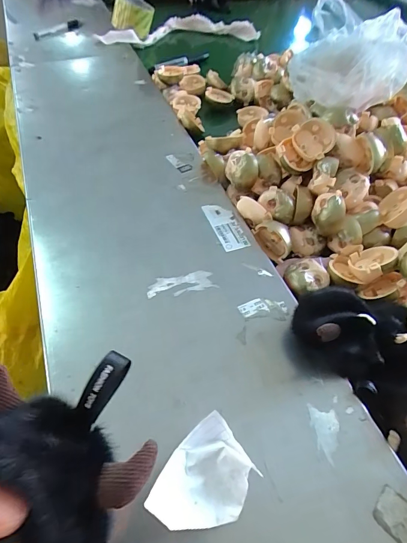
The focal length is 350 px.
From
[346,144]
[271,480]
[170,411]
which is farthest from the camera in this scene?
[346,144]

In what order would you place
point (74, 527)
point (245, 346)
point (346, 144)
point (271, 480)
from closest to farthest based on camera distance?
1. point (74, 527)
2. point (271, 480)
3. point (245, 346)
4. point (346, 144)

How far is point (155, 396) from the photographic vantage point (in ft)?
0.96

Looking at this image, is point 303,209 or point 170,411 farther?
point 303,209

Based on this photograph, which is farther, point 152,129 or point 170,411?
point 152,129

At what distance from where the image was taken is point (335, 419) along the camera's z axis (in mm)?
285

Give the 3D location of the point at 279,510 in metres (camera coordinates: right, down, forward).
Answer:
(0.053, 0.166, 0.246)

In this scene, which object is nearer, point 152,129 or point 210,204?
point 210,204

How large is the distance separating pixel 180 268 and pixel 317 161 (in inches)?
8.36

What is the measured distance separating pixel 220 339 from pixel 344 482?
14.3 cm

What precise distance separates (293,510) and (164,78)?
26.35 inches

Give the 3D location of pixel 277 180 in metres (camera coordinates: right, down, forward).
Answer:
(0.093, -0.114, 0.444)

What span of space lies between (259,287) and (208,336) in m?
0.08

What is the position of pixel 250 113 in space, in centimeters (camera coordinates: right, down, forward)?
(7.8, -26.4, 58.9)

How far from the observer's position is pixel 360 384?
29.7cm

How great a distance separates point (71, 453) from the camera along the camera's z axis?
14.1cm

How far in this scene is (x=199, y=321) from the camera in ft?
1.10

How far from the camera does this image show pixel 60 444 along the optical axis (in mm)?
141

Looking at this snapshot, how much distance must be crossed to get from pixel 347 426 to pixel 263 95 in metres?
0.56

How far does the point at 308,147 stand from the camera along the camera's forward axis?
1.413ft

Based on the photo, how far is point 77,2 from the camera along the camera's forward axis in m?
0.93

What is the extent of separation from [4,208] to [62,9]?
0.56 m

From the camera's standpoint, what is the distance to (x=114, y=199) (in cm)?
43.5
